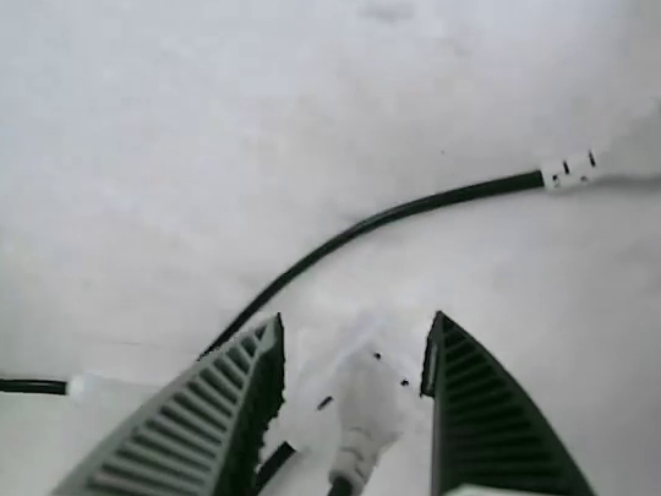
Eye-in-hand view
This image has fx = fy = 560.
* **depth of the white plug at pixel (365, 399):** 0.19 metres
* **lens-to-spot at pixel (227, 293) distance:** 0.18 metres
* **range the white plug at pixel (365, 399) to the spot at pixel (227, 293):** 0.06 metres
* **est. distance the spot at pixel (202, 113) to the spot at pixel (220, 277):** 0.05 metres
